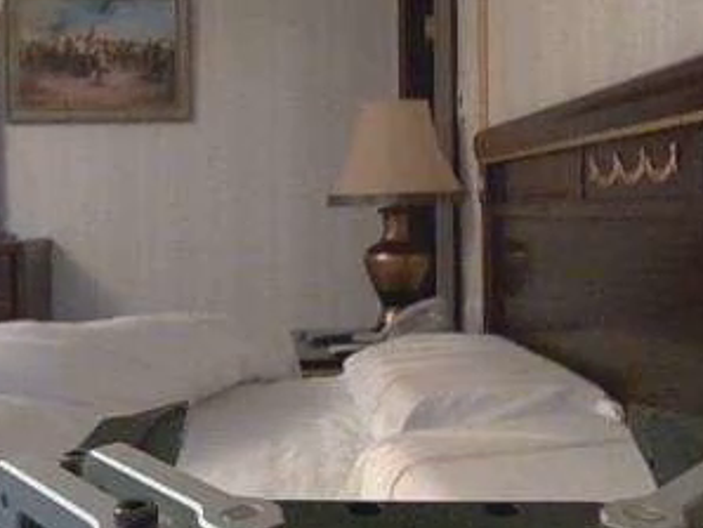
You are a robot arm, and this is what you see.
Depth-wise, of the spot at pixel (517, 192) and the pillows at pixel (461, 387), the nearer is the pillows at pixel (461, 387).
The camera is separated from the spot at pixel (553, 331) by 1.92 metres.
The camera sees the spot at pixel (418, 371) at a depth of 1.78 metres.
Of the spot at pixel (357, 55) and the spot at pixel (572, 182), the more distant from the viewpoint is the spot at pixel (357, 55).
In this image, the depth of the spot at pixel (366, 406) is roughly 1.82 metres.
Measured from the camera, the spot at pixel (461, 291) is 3.00 metres away.
